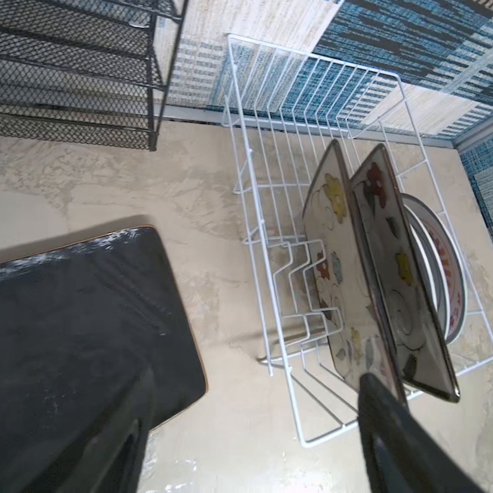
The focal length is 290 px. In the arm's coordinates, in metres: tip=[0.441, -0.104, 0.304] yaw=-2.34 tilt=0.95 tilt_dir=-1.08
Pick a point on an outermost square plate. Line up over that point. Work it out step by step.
Outermost square plate: at (424, 359)
Spot straight below the gripper: (162, 370)
Gap right in the image ≈ 0.203 m
Gap up in the image ≈ 0.009 m
Image right, in the arm's axes = (cos(yaw), sin(yaw)) = (cos(-2.34), sin(-2.34)) = (-0.696, -0.718)
Image up, in the arm's axes = (-sin(yaw), cos(yaw)) = (0.718, -0.696)
Move = gap right × image right + gap up × image up = 0.203 × (-0.696, -0.718) + 0.009 × (0.718, -0.696) = (-0.135, -0.152) m
Goal = tip + move = (0.441, -0.104) + (-0.135, -0.152) = (0.306, -0.256) m
Length of the move = √((-0.135)² + (-0.152)²) = 0.203 m
Lined up to begin with (within 0.02 m)? 0.203 ≥ 0.02, so no
